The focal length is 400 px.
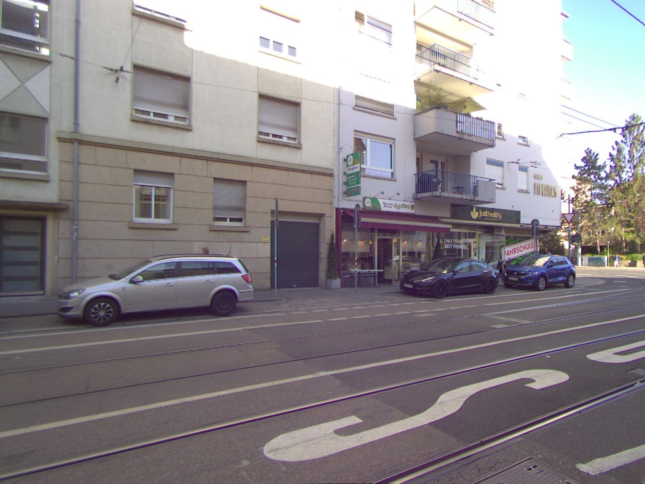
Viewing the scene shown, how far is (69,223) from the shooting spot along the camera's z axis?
12.2 meters

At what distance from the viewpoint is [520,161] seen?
915 inches

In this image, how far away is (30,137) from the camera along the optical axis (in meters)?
14.4

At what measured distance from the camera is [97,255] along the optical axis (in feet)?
41.2

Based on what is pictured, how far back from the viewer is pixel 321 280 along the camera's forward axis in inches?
648

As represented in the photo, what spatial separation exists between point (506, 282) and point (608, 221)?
5786 centimetres

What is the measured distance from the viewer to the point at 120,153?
12884 millimetres

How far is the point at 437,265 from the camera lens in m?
15.7

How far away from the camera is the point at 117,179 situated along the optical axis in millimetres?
12828

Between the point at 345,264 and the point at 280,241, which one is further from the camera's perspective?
the point at 345,264

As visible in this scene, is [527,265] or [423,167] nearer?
[527,265]

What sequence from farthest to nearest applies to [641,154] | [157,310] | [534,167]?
[641,154] > [534,167] > [157,310]

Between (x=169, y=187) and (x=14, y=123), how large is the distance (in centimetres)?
535

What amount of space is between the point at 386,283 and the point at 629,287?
10.2 meters

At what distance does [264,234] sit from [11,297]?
752 centimetres

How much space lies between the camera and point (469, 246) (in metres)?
22.4

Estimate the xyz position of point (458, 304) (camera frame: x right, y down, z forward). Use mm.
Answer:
(3935, 1744, 11234)

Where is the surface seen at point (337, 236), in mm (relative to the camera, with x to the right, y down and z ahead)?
(657, -238, 16664)

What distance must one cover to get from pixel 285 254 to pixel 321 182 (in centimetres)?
322

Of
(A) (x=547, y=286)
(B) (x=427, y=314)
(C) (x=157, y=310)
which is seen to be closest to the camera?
(B) (x=427, y=314)

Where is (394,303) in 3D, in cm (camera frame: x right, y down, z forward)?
(220, 179, 1188)

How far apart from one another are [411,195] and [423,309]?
9.34 metres

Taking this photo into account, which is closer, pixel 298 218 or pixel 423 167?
pixel 298 218
